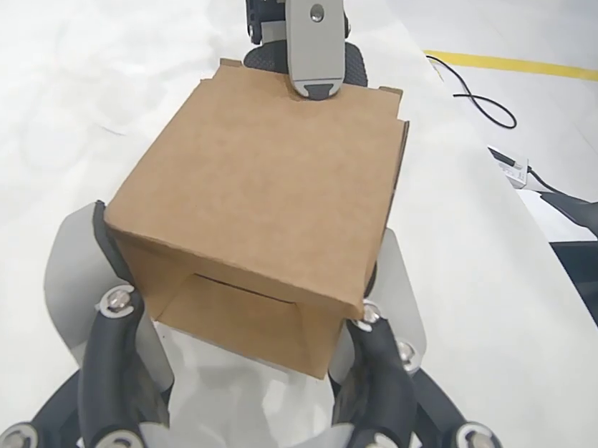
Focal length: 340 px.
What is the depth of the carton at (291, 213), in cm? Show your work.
Real span ≈ 7.8 cm
Edge pixels: (136, 166), (381, 241)
Span in pixels = √((381 - 136)² + (241 - 166)²) = 256 px
Depth = focal length × real span / span in pixels = 340 × 7.8 / 256 = 10.4 cm
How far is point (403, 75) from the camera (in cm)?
33.0
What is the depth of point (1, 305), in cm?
16.0
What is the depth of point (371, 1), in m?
0.410
